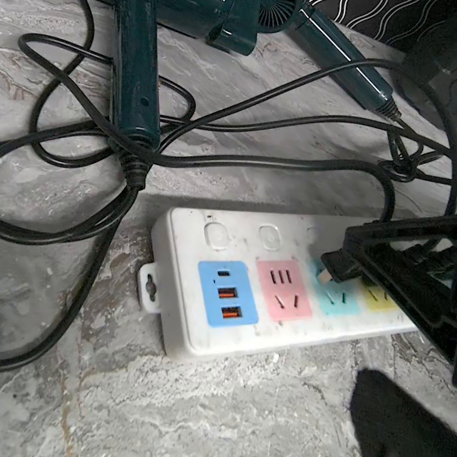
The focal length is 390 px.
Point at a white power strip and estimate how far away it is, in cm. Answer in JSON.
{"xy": [231, 285], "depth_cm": 22.5}
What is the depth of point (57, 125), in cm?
26.0
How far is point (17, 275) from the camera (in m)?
0.207
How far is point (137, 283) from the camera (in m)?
0.234
